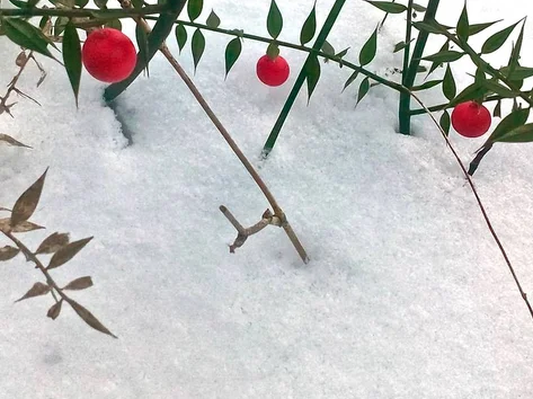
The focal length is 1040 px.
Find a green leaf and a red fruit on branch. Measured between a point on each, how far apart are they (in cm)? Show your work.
Green leaf: at (72, 56), depth ≈ 24.8 cm
Red fruit on branch: at (108, 55), depth ≈ 26.4 cm
Gap across the image ≈ 0.5 cm
Depth gap = 26.4 - 24.8 = 1.6 cm
Distance = √(gap across the image² + depth gap²) = √(0.5² + 1.6²) = 1.7 cm
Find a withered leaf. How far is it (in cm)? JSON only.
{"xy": [27, 202], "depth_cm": 24.4}
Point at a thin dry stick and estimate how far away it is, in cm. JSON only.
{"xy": [179, 72], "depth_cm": 29.9}
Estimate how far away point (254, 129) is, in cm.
35.1
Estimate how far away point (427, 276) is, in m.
0.320
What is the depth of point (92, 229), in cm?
31.1
